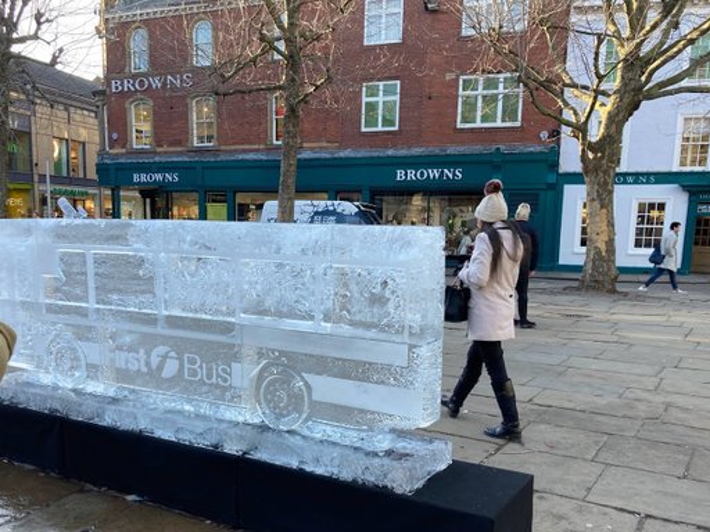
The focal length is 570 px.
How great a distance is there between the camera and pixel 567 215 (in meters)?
19.2

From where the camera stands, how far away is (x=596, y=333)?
8.59 metres

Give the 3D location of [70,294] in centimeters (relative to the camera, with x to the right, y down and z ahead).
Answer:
(-181, 18, 351)

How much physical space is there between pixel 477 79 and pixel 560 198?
16.0ft

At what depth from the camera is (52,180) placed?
36594 mm

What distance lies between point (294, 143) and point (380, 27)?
856 centimetres

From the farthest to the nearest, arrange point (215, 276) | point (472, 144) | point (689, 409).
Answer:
point (472, 144)
point (689, 409)
point (215, 276)

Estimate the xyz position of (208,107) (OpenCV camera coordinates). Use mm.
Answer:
(-5915, -6412, 22566)

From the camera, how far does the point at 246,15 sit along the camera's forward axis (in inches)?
541

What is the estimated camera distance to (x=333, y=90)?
67.2 feet

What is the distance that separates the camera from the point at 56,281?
139 inches

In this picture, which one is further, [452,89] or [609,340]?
[452,89]

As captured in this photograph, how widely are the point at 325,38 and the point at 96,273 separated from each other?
18.2m

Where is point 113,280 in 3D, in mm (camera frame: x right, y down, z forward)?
(-1468, 88, 3360)

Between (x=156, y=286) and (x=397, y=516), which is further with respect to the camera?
(x=156, y=286)

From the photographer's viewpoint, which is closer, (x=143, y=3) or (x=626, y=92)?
(x=626, y=92)

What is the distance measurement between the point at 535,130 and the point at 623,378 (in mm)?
14416

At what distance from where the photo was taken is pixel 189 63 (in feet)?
71.3

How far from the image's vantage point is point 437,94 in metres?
19.8

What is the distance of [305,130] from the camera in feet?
70.3

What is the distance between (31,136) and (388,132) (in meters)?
27.0

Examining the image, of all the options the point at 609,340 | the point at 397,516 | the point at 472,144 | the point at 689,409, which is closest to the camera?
the point at 397,516

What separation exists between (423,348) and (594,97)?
1188 centimetres
